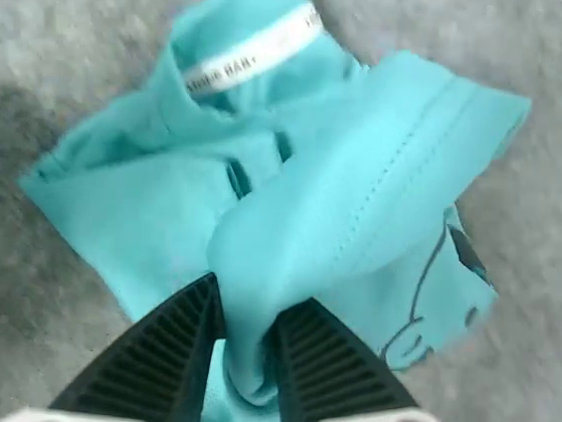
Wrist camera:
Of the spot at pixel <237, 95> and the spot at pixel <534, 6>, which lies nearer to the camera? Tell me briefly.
The spot at pixel <237, 95>.
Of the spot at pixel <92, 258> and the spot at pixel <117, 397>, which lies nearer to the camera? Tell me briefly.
The spot at pixel <117, 397>.
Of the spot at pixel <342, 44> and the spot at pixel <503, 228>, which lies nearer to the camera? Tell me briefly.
The spot at pixel <342, 44>.
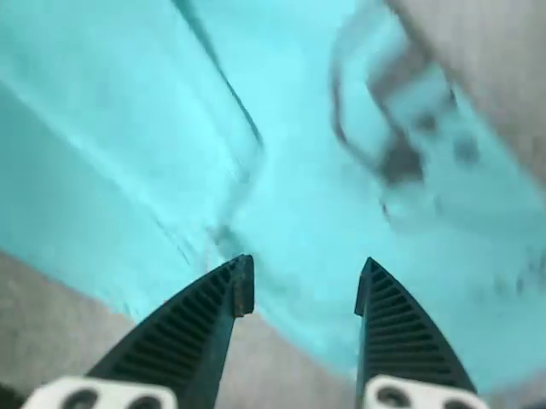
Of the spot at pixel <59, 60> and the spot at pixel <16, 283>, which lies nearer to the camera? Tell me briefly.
The spot at pixel <59, 60>.
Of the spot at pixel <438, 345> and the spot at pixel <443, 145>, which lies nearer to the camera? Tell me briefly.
The spot at pixel <438, 345>.
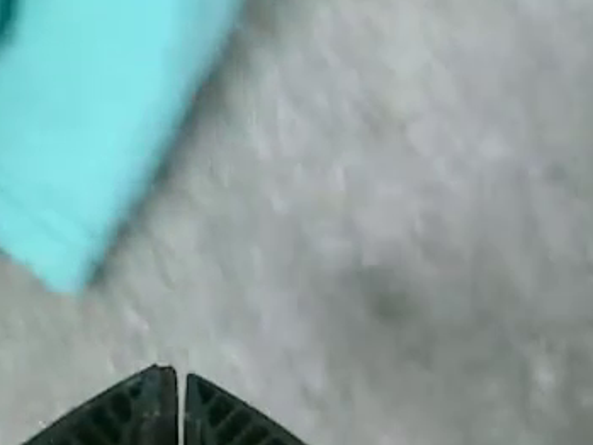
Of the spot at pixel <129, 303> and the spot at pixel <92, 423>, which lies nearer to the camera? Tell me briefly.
The spot at pixel <92, 423>.
